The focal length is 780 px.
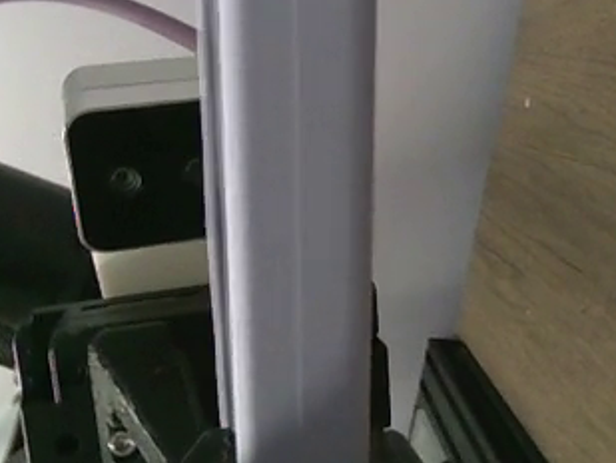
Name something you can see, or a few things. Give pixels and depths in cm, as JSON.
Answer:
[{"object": "case", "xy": [292, 116], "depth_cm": 6.3}]

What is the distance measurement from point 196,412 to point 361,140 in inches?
4.84

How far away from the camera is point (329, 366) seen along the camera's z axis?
7.1 centimetres

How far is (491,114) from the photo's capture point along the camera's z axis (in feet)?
2.30

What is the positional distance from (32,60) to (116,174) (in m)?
0.51

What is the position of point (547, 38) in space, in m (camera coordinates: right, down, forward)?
(0.172, -0.139, 0.556)

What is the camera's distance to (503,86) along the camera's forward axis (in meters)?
0.69

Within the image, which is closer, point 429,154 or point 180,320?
point 180,320

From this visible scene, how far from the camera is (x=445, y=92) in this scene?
69.0 cm

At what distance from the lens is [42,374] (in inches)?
8.18

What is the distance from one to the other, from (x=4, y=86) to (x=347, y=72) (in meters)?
0.65

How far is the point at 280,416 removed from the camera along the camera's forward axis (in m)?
0.07

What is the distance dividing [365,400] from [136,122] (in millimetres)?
121

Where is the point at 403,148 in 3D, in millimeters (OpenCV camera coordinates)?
(86, -75, 703)

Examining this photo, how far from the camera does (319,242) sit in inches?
2.64

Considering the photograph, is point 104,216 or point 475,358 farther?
point 475,358

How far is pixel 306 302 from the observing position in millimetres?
69

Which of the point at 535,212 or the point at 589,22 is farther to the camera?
the point at 535,212
